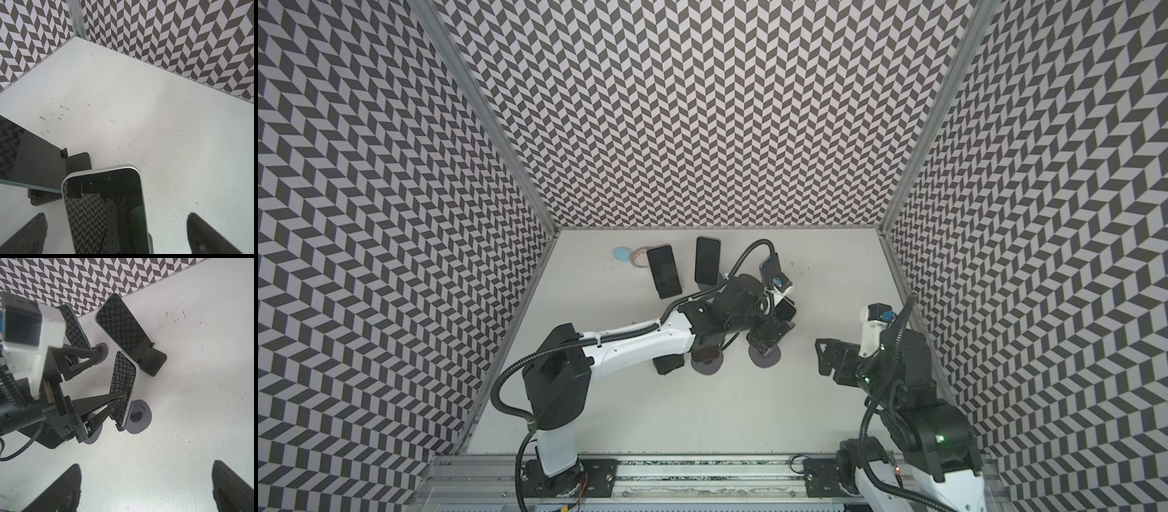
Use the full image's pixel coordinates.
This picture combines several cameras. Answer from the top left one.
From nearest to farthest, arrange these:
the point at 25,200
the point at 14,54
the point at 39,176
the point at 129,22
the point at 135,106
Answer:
the point at 39,176 < the point at 25,200 < the point at 135,106 < the point at 14,54 < the point at 129,22

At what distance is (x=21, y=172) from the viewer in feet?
0.490

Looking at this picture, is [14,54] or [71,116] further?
[14,54]

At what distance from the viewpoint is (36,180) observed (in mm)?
166

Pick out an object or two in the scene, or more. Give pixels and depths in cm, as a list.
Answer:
- black rectangular stand (79, 162): 26.8 cm
- white-edged phone (105, 210): 12.7 cm

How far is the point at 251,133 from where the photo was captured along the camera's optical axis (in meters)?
0.336

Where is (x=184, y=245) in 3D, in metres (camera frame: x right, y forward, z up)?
(0.087, 0.217, -0.172)

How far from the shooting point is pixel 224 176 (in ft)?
0.925

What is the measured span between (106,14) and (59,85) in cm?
27.8

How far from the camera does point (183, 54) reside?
0.456m

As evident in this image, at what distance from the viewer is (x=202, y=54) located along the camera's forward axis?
43.4 cm

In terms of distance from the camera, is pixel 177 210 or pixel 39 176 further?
pixel 177 210

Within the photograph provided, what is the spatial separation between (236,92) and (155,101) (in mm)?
257

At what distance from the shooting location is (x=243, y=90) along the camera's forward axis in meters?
0.443

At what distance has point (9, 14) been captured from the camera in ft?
1.142

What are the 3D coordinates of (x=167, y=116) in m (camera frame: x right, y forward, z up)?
(0.093, 0.350, 0.022)

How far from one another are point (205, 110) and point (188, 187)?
0.606 feet

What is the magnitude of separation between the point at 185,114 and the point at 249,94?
225 mm
